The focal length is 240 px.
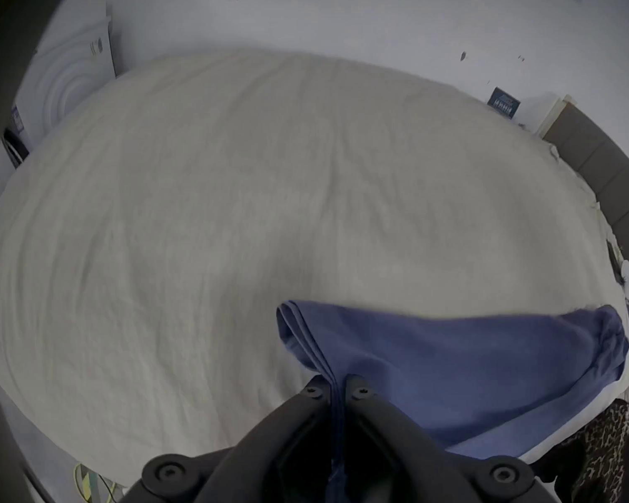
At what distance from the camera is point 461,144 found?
15.41 inches

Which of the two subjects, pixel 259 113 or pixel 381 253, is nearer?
pixel 381 253

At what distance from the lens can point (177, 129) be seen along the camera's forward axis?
0.305 metres

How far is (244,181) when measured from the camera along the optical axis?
0.252 metres

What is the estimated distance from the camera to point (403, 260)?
0.731ft

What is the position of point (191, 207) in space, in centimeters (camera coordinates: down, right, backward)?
(-4.8, -13.0, -22.8)

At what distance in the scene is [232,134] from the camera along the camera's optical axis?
0.302 meters

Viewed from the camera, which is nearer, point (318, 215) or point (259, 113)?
point (318, 215)

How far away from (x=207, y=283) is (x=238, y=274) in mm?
28

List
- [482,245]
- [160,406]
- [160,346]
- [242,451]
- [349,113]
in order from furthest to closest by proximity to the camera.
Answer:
[349,113] > [482,245] > [160,346] > [160,406] > [242,451]

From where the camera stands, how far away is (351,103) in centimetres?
40.2

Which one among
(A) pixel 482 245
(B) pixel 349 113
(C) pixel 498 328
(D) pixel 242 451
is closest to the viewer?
(D) pixel 242 451

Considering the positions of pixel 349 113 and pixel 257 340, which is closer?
pixel 257 340

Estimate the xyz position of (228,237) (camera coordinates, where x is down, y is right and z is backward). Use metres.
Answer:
(-0.014, -0.081, -0.213)

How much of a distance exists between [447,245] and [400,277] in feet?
0.274

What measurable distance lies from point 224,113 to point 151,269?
0.281m

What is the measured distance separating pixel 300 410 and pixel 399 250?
0.190 m

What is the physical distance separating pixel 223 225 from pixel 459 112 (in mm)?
710

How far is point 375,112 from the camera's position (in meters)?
0.394

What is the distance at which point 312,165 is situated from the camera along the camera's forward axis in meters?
0.278

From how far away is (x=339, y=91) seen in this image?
17.18 inches

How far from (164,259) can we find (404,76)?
0.931 metres

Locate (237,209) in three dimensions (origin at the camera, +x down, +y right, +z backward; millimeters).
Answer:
(-43, -78, -231)
